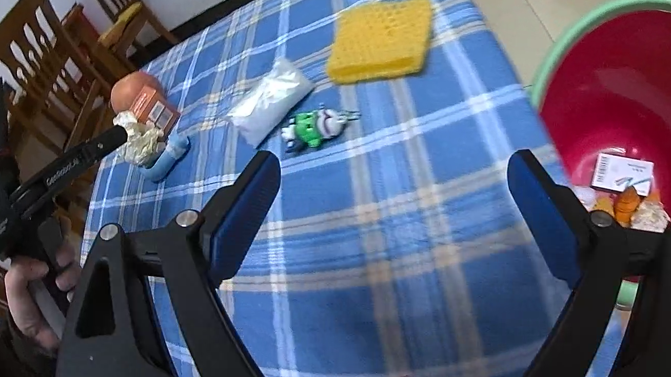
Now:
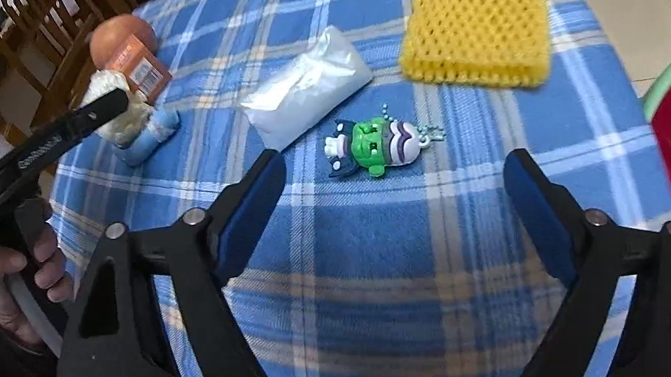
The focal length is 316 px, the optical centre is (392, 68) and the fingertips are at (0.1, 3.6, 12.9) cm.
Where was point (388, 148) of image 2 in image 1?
[318, 126]
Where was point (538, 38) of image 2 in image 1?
[417, 37]
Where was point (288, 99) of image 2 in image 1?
[257, 107]
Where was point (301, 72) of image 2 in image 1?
[263, 88]
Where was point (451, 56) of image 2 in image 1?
[357, 61]
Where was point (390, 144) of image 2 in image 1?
[318, 123]
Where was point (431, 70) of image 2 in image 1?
[347, 74]
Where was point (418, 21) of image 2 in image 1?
[338, 43]
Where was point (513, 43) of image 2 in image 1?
[399, 45]
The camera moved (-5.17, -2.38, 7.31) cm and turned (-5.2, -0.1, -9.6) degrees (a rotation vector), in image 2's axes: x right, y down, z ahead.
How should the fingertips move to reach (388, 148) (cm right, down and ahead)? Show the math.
In image 1: (318, 126)
Lens distortion: small
Without the rotation = (318, 126) rotated by (5.2, 0.1, 9.6) degrees = (313, 84)
Parallax in x = 313 - 388 = -75 px
Pixels from centre = 313 - 392 = -79 px
Depth = (focal length * move right - pixels from centre * move ahead) / parallax = (316 * (-5.17) - (-79) * 7.31) / (-75) = (-1633.72 - (-577.49)) / (-75) = -1056.23 / (-75) = 14.1 cm
Right of the camera = (x - centre x) * depth / focal length = (388 - 392) * 14.1 / 316 = -0.2 cm
Down from the camera = (y - centre y) * depth / focal length = (148 - 68) * 14.1 / 316 = 3.6 cm
Offset = (right, down, depth) - fingertips = (-0.2, 3.6, 14.1) - (0.1, 3.6, 12.9) = (-0.3, 0.0, 1.2) cm
Between the fingers? maybe
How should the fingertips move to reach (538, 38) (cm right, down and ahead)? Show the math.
In image 1: (417, 37)
Lens distortion: too large to triangulate
Depth by eye: about 15.0 cm
Right of the camera: about 7.6 cm
Down from the camera: about -1.6 cm
Offset = (right, down, depth) - fingertips = (7.6, -1.6, 15.0) - (0.1, 3.6, 12.9) = (7.5, -5.2, 2.1) cm
Between the fingers? no
